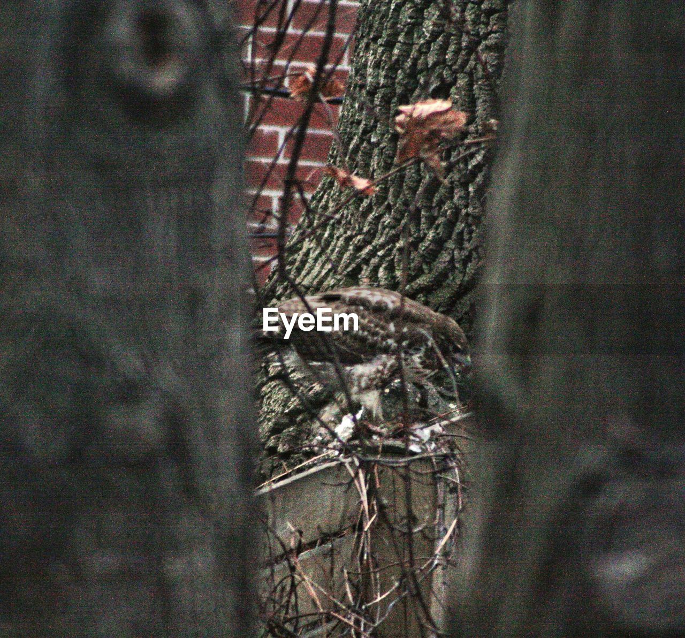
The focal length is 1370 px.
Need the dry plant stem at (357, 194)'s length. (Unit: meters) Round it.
0.39 m
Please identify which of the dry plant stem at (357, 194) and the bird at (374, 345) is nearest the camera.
the dry plant stem
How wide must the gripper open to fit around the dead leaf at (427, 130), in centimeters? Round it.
12 cm
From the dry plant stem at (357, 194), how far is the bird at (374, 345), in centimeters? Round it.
94 cm
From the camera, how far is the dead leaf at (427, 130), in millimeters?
2071 mm
